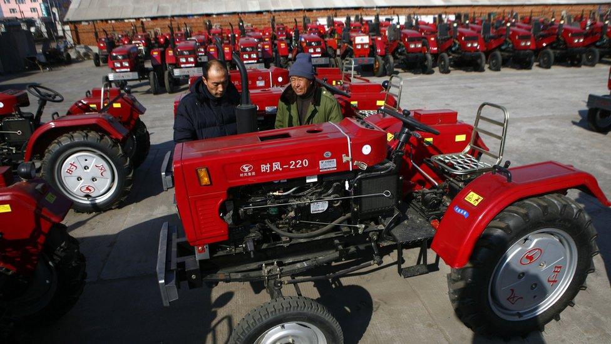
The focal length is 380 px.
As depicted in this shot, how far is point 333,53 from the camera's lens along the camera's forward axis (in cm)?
1361

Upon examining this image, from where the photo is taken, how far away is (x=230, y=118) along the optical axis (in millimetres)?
3246

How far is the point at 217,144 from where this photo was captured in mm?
2471

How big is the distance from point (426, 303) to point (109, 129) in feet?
12.4

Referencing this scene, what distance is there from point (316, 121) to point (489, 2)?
32.1 m

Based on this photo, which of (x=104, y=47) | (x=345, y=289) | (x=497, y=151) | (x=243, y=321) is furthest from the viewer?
(x=104, y=47)

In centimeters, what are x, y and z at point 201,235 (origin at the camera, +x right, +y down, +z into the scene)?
(-64, 39, 234)

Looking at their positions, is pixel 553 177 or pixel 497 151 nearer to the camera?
pixel 553 177

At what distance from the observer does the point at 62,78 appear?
1460cm

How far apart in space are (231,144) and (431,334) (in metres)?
1.82

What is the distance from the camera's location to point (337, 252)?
8.22 feet

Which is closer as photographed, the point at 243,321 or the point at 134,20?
the point at 243,321

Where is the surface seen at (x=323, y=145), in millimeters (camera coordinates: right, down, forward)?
(110, -162, 2359)

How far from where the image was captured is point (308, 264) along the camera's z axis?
7.95 feet

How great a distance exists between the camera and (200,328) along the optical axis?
8.82 ft

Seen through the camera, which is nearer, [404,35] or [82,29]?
[404,35]

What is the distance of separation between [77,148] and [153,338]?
258 centimetres

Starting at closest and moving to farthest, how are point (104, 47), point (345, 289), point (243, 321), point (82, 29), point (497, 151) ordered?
1. point (243, 321)
2. point (345, 289)
3. point (497, 151)
4. point (104, 47)
5. point (82, 29)

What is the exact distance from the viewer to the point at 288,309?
6.69ft

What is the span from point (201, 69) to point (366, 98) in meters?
7.31

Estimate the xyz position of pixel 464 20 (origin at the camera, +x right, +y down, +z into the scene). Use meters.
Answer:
(6.86, -6.55, 16.52)

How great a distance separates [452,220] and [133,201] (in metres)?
3.79

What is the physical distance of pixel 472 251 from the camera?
2320 mm
